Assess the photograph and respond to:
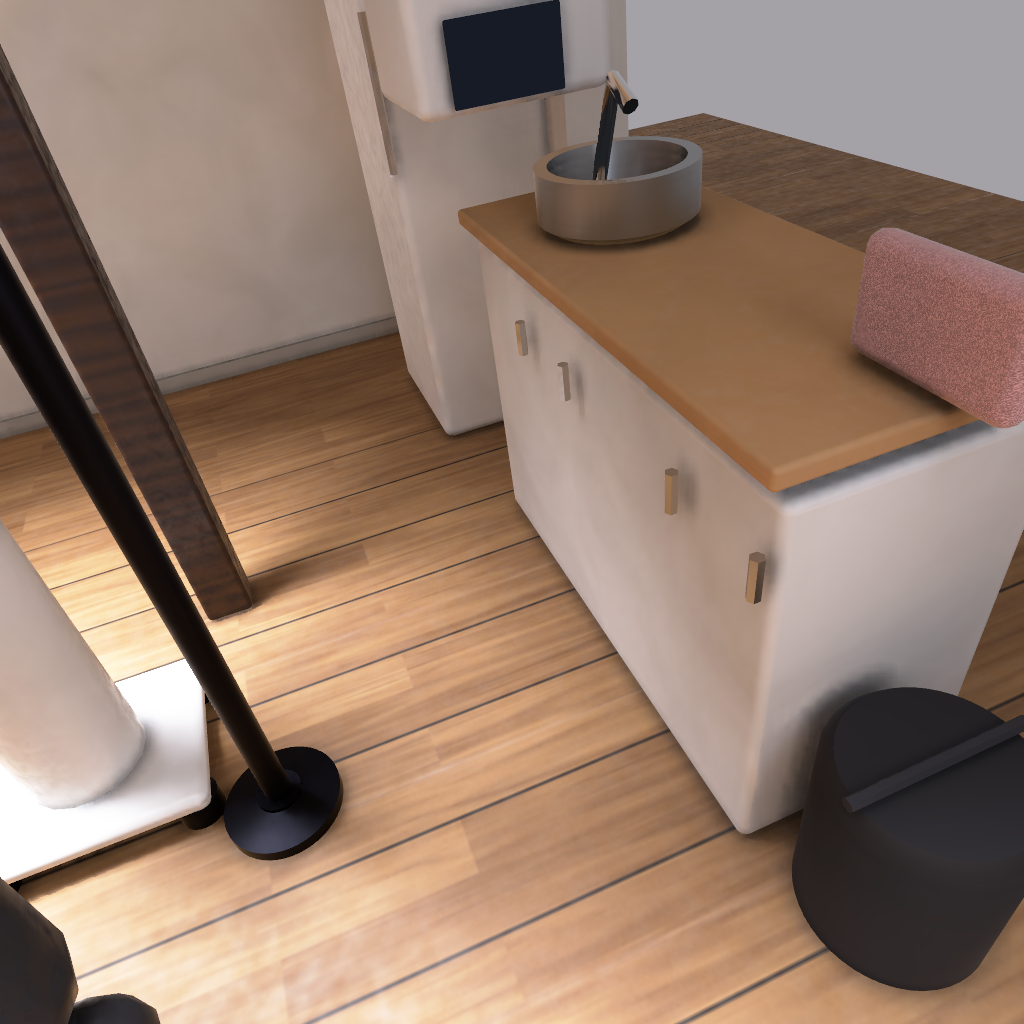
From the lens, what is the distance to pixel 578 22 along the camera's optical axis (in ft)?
5.17

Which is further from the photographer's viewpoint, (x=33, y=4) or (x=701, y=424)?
(x=33, y=4)

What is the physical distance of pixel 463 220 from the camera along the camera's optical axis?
1878 millimetres

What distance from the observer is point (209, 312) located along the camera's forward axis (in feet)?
10.80

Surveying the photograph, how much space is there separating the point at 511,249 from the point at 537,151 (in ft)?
2.97

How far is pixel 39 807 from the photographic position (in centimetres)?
166.6

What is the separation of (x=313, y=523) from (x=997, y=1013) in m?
2.09

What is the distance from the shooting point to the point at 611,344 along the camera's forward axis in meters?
1.27

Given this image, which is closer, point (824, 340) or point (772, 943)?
point (824, 340)

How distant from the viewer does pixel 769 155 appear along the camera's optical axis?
514.3cm

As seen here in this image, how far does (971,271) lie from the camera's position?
0.88m

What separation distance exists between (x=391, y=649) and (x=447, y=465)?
85.0 cm

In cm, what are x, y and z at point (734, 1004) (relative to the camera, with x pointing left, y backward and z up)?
(-38.4, -130.6, -85.0)

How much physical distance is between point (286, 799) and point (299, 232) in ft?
8.06

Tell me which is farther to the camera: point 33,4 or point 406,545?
point 33,4

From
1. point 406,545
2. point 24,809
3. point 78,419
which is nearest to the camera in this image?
point 78,419

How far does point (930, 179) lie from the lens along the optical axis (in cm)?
440.1

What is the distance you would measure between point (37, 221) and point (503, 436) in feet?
5.28

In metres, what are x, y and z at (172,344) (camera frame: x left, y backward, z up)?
(1.485, -3.311, 0.733)

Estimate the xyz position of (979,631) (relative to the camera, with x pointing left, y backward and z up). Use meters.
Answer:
(-0.857, -1.388, -0.219)

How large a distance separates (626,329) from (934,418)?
0.50 metres

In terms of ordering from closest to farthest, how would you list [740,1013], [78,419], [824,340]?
[78,419]
[824,340]
[740,1013]

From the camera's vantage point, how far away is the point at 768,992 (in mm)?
1314
